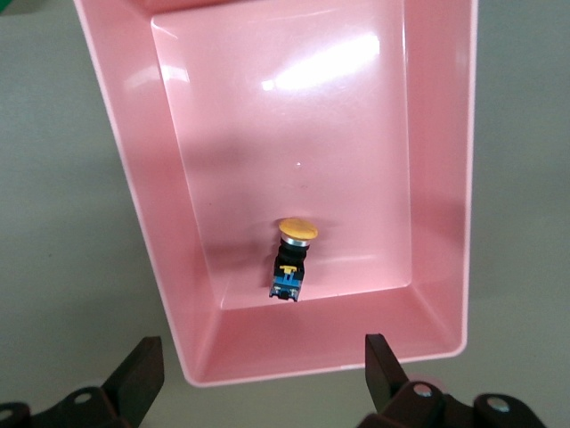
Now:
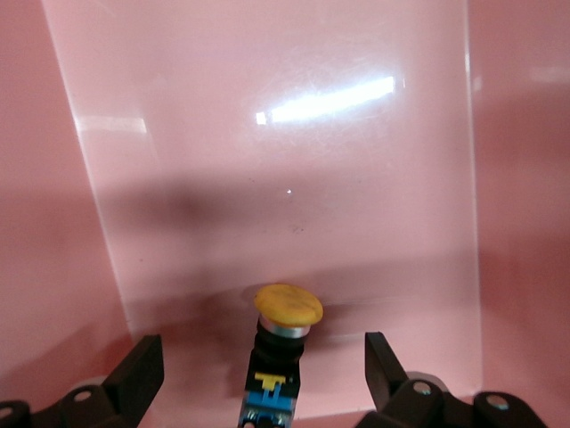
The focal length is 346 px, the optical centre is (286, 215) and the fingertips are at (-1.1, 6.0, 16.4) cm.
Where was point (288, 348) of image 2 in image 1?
[298, 252]
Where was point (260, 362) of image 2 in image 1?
[282, 261]
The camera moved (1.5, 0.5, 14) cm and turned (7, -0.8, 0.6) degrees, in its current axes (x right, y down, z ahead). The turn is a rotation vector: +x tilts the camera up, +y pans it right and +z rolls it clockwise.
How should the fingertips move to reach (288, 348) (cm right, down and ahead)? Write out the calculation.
In image 1: (298, 252)
Lens distortion: small
Corrected for the turn = (298, 252) rotated by (-7, 0.8, -0.6) degrees = (304, 295)
Shift in y = 295 − 348 = -53 px
Pixels from centre = 295 − 215 = 80 px
Depth = (focal length × move down − pixels from centre × move ahead) ÷ shift = (346 × 0.5 − 80 × 14) ÷ (-53) = (173 − 1120) ÷ (-53) = -947 ÷ (-53) = 17.9 cm
Right of the camera = (x − centre x) × depth ÷ focal length = (288 − 286) × 17.9 ÷ 346 = 0.1 cm
Down from the camera = (y − centre y) × depth ÷ focal length = (348 − 215) × 17.9 ÷ 346 = 6.9 cm
Offset = (right, down, depth) − fingertips = (0.1, 6.9, 17.9) − (-1.1, 6.0, 16.4) = (1.2, 0.9, 1.5) cm
Would closing now pinch that exact spot? maybe
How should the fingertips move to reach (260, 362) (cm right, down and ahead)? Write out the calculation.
In image 1: (282, 261)
Lens distortion: small
Corrected for the turn = (282, 261) rotated by (-7, 0.8, -0.6) degrees = (288, 305)
Shift in y = 305 − 362 = -57 px
Pixels from centre = 305 − 215 = 90 px
Depth = (focal length × move down − pixels from centre × move ahead) ÷ shift = (346 × 0.5 − 90 × 14) ÷ (-57) = (173 − 1260) ÷ (-57) = -1087 ÷ (-57) = 19.1 cm
Right of the camera = (x − centre x) × depth ÷ focal length = (260 − 286) × 19.1 ÷ 346 = -1.4 cm
Down from the camera = (y − centre y) × depth ÷ focal length = (362 − 215) × 19.1 ÷ 346 = 8.1 cm
Offset = (right, down, depth) − fingertips = (-1.4, 8.1, 19.1) − (-1.1, 6.0, 16.4) = (-0.3, 2.1, 2.7) cm
Would closing now pinch that exact spot? no
